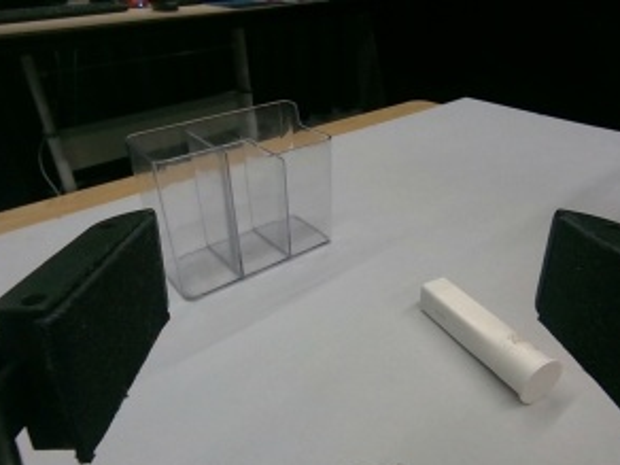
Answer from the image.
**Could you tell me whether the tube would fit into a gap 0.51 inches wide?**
No.

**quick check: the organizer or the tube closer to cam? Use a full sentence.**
Comparing the organizer with the tube, the nearer to the camera is the tube.

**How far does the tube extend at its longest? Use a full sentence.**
Along its longest axis, the tube measures 3.6 inches.

